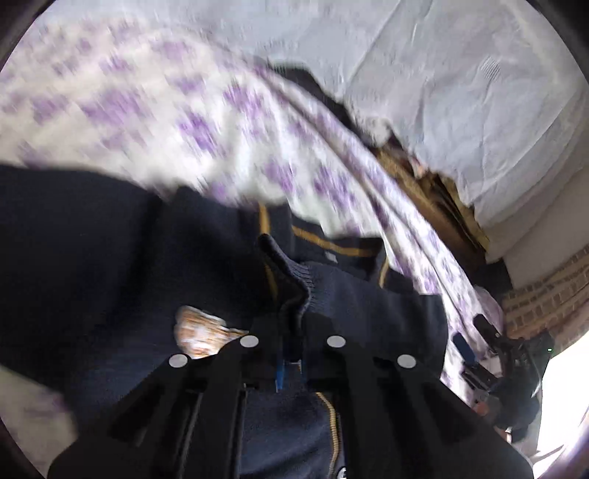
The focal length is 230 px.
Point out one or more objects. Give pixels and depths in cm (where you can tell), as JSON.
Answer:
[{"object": "small navy knit cardigan", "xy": [110, 258], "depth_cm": 8.9}, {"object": "floral bedspread", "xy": [147, 121], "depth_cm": 13.9}, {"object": "orange chest badge", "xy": [200, 332], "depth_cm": 10.2}, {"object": "brick wall", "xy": [544, 294]}]

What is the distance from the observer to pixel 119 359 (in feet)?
0.222

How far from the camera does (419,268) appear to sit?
0.999ft

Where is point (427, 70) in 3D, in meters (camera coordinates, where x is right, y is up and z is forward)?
(0.287, 0.360, 0.304)

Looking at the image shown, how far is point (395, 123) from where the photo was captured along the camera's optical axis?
1.361 ft

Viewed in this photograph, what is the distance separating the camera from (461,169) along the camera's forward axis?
1.405 feet

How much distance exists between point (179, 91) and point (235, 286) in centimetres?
20.0

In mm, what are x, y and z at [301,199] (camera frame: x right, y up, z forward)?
(10, 44, 230)

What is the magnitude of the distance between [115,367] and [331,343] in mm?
94

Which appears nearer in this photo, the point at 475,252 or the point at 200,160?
the point at 200,160

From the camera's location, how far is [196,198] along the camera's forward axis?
13.2 centimetres

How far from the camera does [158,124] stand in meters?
0.144

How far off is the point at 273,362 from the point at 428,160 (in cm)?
56.2

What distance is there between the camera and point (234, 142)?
20.1 centimetres

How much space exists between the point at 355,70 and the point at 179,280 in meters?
0.490

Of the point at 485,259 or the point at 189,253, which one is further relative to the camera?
the point at 485,259

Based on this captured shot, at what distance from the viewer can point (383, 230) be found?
291 mm
